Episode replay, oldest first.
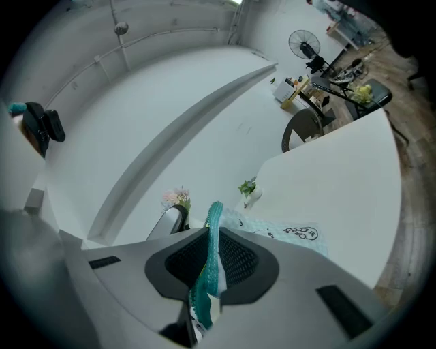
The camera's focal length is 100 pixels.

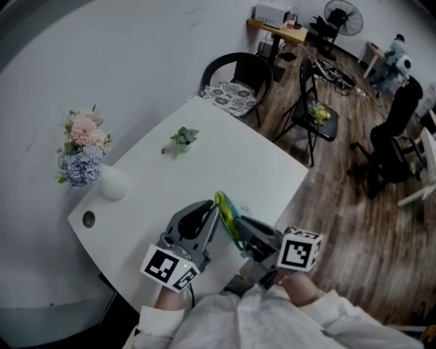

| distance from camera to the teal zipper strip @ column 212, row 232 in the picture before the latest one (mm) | 107 |
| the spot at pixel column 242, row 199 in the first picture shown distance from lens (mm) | 564 |
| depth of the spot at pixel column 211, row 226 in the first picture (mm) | 111 |
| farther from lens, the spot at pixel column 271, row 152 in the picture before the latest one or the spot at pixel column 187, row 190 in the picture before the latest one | spot at pixel column 271, row 152 in the picture before the latest one |
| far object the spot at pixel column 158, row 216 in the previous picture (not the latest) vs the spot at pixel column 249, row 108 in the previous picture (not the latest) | spot at pixel column 249, row 108 in the previous picture (not the latest) |
